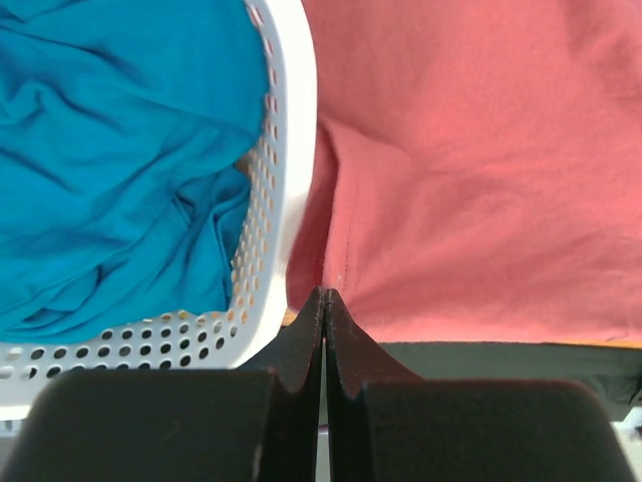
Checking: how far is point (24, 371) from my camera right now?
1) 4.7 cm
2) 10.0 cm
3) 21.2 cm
3) 21.2 cm
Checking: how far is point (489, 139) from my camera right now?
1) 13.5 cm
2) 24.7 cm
2) 24.7 cm
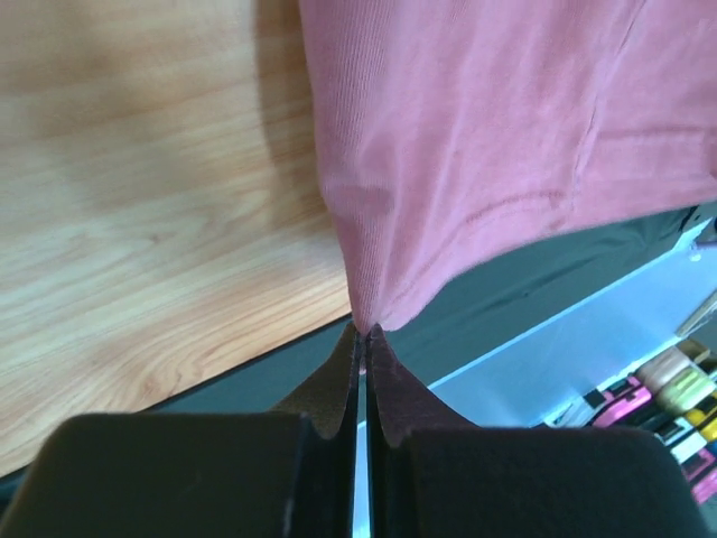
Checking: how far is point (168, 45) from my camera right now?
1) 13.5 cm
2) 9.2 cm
2) 9.2 cm
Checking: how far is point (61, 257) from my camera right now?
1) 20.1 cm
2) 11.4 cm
2) 11.4 cm
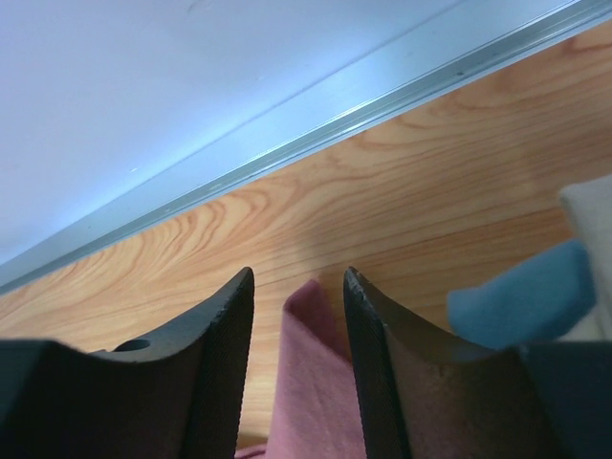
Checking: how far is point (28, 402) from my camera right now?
3.1 cm
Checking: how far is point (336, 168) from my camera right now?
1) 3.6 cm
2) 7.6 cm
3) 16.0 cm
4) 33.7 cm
3) 16.0 cm
